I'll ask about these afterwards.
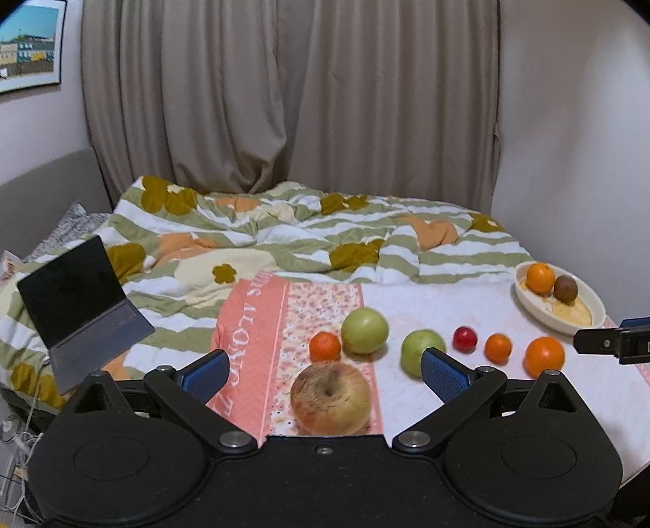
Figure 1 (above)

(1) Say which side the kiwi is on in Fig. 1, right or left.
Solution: Right
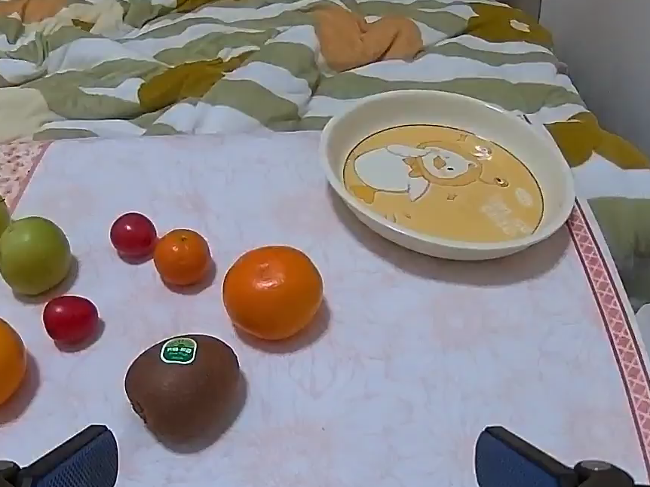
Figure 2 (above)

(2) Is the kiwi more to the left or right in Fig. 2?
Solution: Left
